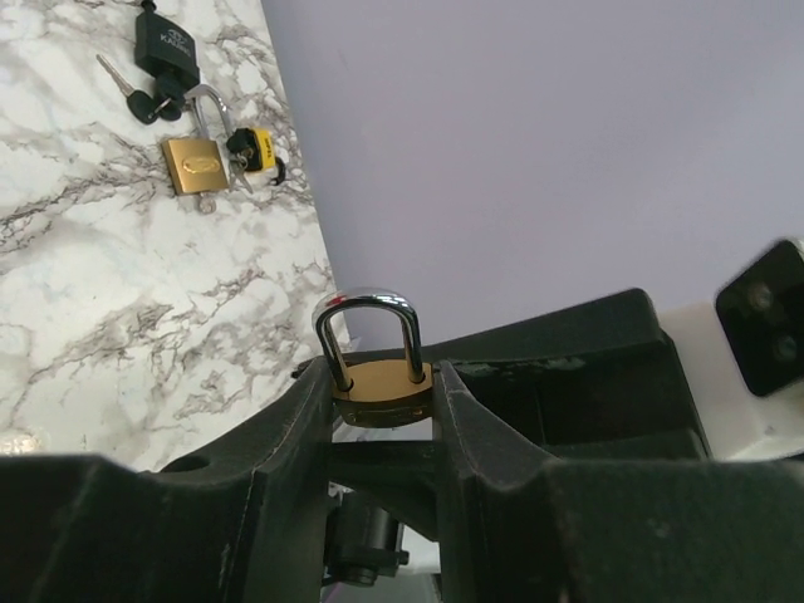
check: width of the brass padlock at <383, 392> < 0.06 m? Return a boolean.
True

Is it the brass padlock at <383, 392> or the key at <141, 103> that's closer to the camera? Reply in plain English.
The brass padlock is the nearer one.

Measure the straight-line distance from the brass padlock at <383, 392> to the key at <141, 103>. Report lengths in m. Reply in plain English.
approx 0.431 m

